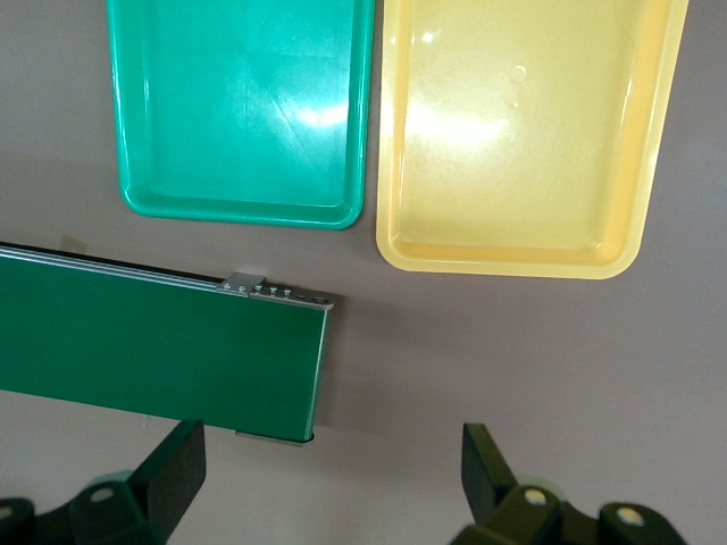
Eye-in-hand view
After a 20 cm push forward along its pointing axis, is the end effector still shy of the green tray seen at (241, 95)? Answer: yes
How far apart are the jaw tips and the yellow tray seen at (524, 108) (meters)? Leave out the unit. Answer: 0.390
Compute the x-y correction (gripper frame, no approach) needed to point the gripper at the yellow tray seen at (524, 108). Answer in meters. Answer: 0.171 to the right; 0.192 up
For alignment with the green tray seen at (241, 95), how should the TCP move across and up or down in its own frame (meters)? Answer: 0.114 to the left; 0.208 up
